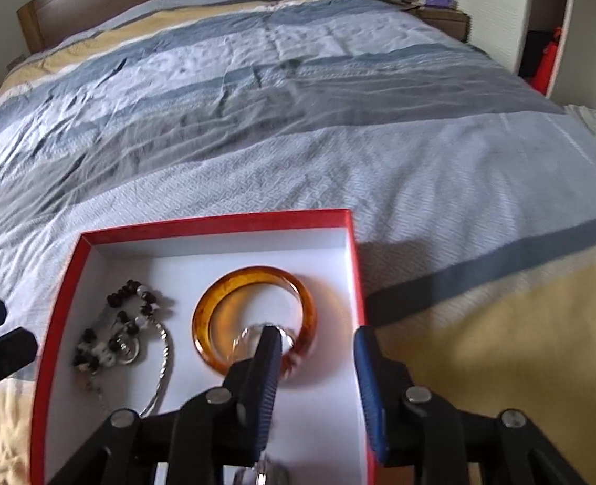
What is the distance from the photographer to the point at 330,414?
15.7cm

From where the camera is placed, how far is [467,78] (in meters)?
0.382

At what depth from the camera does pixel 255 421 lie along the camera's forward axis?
70 millimetres

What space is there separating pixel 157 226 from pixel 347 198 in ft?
0.465

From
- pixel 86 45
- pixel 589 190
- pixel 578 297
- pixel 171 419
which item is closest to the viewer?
pixel 171 419

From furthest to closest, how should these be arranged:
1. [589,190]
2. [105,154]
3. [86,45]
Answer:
[86,45] → [105,154] → [589,190]

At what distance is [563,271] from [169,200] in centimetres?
32.8

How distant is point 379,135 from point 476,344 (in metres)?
0.216

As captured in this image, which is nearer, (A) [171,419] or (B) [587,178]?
(A) [171,419]

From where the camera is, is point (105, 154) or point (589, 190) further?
point (105, 154)

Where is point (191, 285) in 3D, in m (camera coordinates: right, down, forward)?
(-0.074, 0.029, 0.215)

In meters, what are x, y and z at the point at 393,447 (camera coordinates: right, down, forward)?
(0.022, 0.048, 0.062)

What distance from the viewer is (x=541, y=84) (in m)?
0.963

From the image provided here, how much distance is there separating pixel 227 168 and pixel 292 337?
0.561 feet

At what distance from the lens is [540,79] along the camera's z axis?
95.6 cm

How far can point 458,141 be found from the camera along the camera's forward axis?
28.0cm

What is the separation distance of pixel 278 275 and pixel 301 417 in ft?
0.285

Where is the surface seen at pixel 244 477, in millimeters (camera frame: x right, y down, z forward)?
(-31, 127, 139)

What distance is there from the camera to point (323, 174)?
0.266 meters

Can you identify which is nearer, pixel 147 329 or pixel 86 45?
pixel 147 329

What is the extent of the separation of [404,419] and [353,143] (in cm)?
26.4

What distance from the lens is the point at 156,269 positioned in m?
0.225

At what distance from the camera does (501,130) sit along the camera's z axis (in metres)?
0.288
